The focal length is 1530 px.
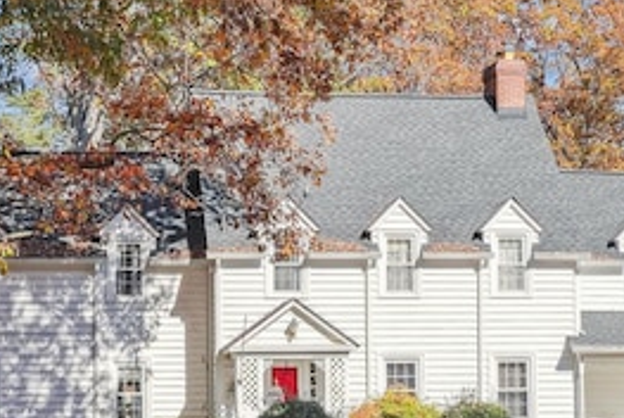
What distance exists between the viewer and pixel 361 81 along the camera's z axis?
47.6 meters

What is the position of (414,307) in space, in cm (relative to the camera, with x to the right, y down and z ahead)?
(239, 231, 3582)

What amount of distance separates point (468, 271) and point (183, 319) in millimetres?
6727

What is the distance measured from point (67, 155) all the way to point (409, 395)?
16.6 meters

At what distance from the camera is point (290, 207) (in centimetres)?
3501

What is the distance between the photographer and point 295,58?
17.1 metres

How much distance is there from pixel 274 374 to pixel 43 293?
17.9 feet

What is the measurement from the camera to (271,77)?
18.5 m

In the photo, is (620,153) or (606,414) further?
(620,153)

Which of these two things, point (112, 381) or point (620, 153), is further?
point (620, 153)

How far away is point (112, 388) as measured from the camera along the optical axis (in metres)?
34.7

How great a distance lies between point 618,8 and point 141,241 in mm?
19757

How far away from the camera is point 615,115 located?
49.0 meters

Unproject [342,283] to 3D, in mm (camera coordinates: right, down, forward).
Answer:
(720, 1734, 35571)

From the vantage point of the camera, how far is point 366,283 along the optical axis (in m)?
35.6

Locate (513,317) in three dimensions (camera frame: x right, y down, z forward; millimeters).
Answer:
(4787, 2566, 36146)

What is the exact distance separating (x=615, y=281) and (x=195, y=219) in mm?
10560

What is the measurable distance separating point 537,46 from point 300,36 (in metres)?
32.4

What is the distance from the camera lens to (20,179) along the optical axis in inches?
758

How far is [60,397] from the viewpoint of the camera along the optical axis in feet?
113

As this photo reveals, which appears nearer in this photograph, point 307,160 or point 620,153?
point 307,160
